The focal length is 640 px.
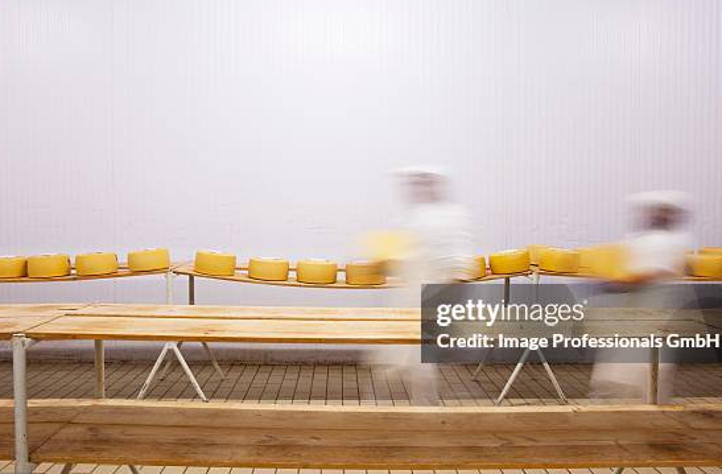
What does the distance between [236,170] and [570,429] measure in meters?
4.18

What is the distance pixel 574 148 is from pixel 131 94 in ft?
13.5

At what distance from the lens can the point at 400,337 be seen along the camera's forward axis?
2.39 m

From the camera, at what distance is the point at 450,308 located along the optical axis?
9.54 feet

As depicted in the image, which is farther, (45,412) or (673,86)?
(673,86)

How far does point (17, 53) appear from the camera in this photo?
5.74 metres

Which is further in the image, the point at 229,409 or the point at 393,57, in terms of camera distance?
the point at 393,57

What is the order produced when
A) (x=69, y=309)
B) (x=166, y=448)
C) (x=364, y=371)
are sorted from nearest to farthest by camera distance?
(x=166, y=448) → (x=69, y=309) → (x=364, y=371)

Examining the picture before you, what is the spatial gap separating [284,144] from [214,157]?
649mm

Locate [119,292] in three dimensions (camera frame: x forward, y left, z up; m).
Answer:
(5.81, 2.19, -0.50)

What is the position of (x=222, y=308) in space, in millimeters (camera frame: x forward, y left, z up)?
(2855, 617, -317)

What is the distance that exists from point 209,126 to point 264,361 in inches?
86.1

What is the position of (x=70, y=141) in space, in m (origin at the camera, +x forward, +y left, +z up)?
(5.80, 2.64, 0.86)

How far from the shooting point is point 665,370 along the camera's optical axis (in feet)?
12.5

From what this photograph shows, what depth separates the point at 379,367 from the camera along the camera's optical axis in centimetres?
546

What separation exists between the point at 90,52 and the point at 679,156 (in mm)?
5513

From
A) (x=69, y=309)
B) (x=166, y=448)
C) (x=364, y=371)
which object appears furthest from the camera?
(x=364, y=371)

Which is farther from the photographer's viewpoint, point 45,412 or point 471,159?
point 471,159

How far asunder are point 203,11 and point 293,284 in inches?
106

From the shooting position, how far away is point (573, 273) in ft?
17.0

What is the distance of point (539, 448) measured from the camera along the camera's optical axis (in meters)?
2.21

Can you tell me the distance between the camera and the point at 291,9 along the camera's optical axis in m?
5.80

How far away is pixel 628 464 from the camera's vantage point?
2139 millimetres
